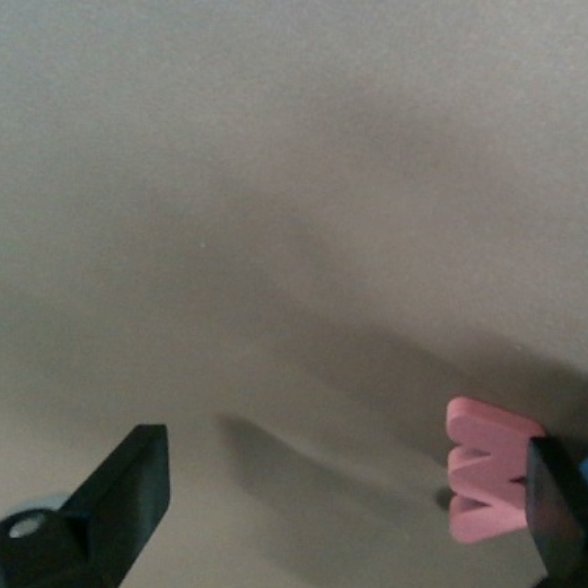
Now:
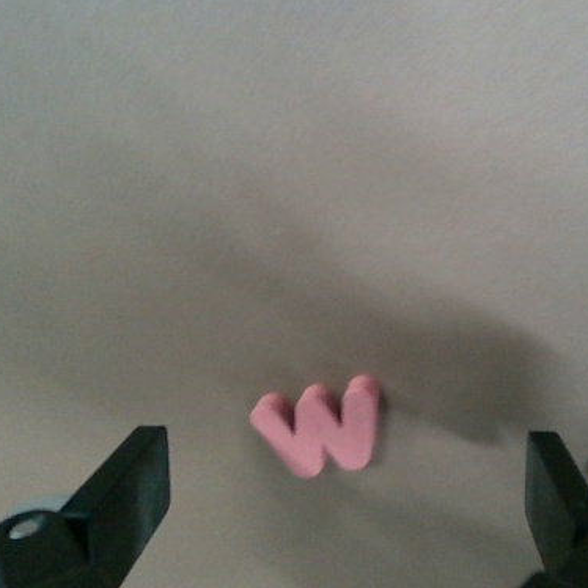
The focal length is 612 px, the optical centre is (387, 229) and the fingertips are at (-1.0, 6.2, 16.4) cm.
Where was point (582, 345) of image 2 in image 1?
[568, 348]
